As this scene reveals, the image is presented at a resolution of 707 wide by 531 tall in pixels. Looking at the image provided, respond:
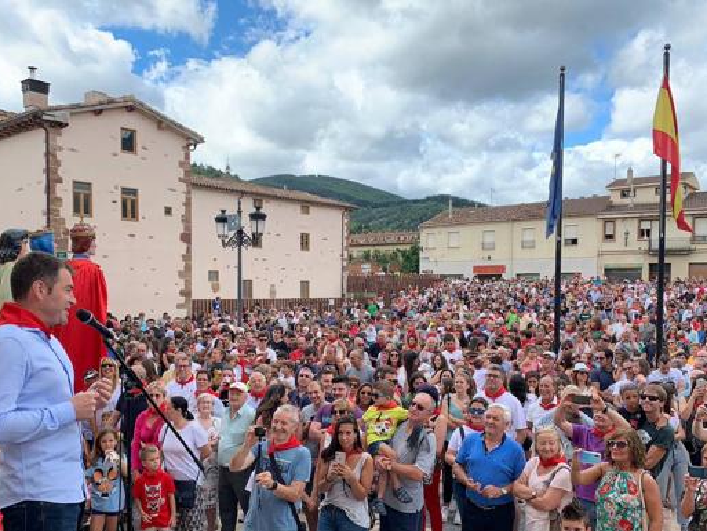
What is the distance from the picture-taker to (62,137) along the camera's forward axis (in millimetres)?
20712

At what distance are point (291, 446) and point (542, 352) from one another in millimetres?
6056

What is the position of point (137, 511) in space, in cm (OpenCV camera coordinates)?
(-189, 214, 518)

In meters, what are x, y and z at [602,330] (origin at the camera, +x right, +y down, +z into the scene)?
(5.72, 1.49, 14.07)

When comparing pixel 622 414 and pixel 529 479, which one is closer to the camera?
pixel 529 479

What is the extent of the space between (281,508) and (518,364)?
18.5ft

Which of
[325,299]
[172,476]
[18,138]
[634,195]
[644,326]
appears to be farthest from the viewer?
[634,195]

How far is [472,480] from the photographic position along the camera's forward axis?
4.86 metres

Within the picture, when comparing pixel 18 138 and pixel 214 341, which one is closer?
pixel 214 341

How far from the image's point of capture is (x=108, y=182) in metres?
22.2

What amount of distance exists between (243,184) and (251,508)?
2978 centimetres

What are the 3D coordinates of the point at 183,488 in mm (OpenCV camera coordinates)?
(-1563, 2057, 5480)

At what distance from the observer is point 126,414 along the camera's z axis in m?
4.90

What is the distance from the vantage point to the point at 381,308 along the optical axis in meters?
28.7

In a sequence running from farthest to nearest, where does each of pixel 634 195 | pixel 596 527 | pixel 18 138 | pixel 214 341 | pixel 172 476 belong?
pixel 634 195, pixel 18 138, pixel 214 341, pixel 172 476, pixel 596 527

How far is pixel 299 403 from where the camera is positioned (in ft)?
23.6

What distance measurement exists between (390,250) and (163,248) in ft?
152

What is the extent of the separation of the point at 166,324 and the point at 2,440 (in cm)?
1612

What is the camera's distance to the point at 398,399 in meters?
6.80

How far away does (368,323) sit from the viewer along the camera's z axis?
17.5m

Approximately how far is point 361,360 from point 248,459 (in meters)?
4.17

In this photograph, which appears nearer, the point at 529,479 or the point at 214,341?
the point at 529,479

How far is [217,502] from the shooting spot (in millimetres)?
5794
